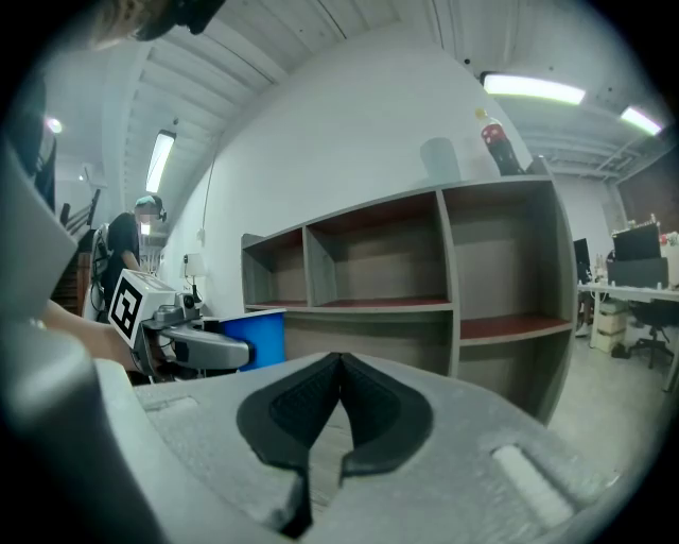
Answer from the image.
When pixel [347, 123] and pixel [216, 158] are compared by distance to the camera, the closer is pixel [347, 123].
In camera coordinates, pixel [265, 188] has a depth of 70 cm.
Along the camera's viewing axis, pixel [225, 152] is 107 cm out.
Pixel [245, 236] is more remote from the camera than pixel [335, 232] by 8 cm.
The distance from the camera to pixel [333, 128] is 52 cm.
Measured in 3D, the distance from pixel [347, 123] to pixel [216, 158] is 154 cm.
